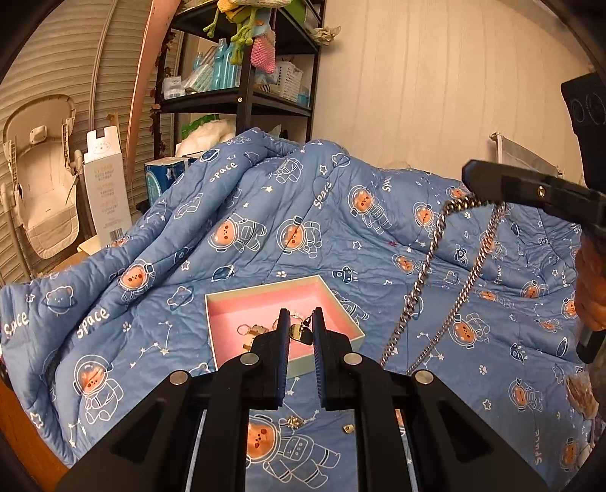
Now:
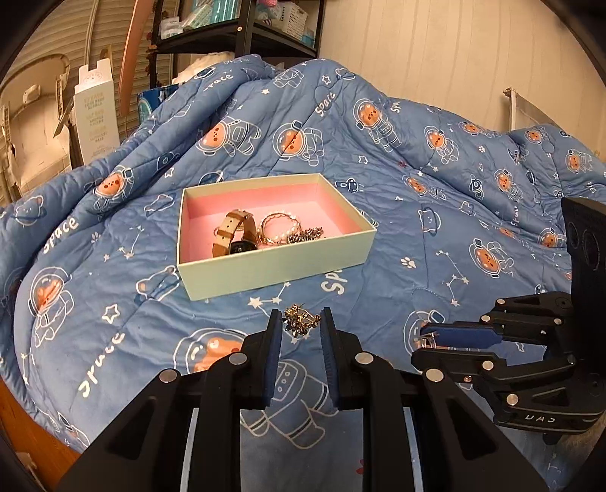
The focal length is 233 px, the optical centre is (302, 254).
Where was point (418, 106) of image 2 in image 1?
[408, 179]
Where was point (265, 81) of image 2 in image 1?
[267, 170]
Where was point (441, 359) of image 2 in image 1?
moved
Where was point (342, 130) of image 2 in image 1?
[338, 218]
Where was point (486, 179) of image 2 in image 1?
[471, 244]
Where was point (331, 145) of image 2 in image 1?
[328, 235]
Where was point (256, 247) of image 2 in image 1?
hidden
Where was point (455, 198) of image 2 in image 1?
[441, 269]
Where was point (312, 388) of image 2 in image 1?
[318, 451]
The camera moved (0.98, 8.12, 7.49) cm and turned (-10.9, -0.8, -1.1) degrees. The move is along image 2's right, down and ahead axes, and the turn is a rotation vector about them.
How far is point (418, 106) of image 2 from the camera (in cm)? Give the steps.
Match in image 1: (408, 179)
Lens distortion: too large to triangulate
Depth by eye ≈ 48.0 cm
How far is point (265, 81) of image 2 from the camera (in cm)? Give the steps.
Match in image 1: (267, 170)
Lens distortion: too large to triangulate
Depth by eye ≈ 39.1 cm
